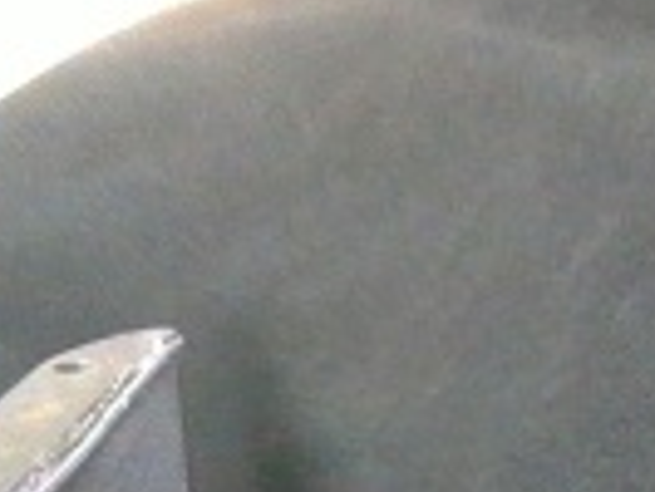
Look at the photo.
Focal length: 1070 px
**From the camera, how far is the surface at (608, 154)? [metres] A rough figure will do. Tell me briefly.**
Depth: 0.15 metres.

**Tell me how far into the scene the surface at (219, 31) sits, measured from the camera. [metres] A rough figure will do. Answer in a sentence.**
I'd estimate 0.18 metres.

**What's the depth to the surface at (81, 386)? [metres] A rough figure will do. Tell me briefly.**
Estimated at 0.09 metres.

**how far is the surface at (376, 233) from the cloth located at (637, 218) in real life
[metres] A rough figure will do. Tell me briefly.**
~0.04 metres

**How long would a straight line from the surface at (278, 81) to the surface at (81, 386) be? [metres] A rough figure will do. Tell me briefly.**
Around 0.09 metres.

